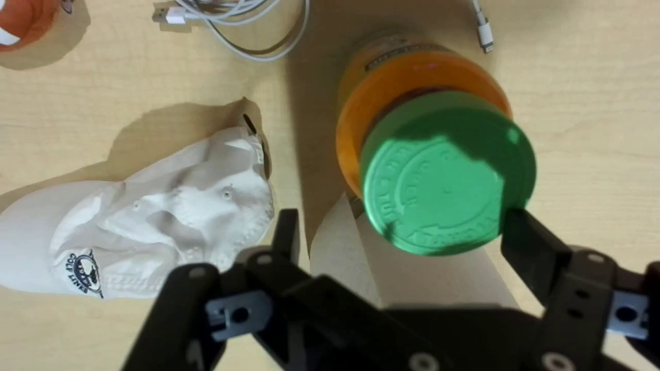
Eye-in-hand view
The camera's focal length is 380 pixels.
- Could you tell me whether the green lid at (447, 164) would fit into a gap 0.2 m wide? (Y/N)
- Y
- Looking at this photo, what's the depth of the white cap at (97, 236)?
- 329 mm
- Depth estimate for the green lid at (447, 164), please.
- 149 mm
